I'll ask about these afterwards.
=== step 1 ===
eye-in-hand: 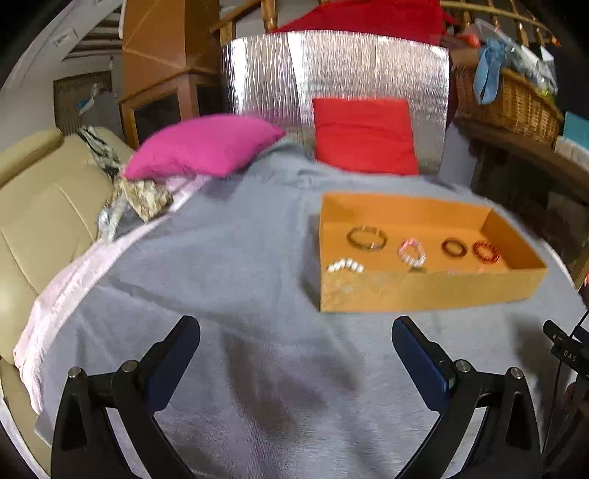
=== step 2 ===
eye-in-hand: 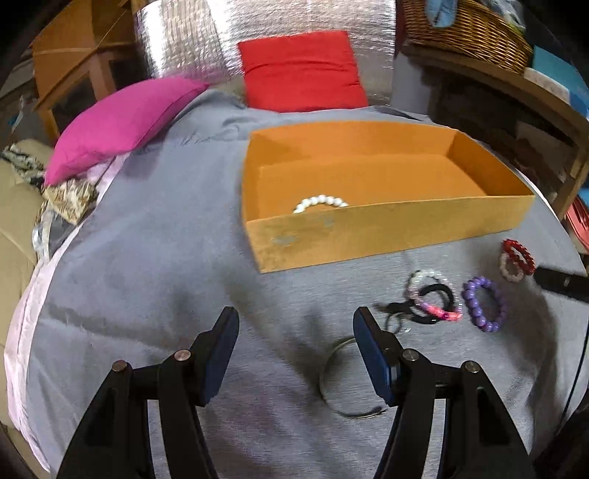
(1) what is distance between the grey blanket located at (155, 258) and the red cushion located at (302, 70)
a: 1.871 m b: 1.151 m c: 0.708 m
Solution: c: 0.708 m
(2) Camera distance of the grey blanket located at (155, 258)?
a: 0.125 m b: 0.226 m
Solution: b: 0.226 m
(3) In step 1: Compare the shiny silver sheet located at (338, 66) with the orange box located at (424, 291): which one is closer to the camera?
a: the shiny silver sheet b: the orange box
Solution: b: the orange box
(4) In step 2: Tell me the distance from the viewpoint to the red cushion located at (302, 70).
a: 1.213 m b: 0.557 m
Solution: b: 0.557 m
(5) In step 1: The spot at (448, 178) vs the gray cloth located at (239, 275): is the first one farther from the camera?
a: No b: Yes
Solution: b: Yes
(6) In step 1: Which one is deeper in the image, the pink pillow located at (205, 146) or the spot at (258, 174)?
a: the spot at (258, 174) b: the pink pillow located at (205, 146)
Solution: a: the spot at (258, 174)
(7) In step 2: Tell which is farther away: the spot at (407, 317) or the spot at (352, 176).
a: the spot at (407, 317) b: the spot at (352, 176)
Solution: b: the spot at (352, 176)
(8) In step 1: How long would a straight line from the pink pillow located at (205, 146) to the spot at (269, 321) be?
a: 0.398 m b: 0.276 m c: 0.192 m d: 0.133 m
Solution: a: 0.398 m
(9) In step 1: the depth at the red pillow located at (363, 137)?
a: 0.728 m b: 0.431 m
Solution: a: 0.728 m
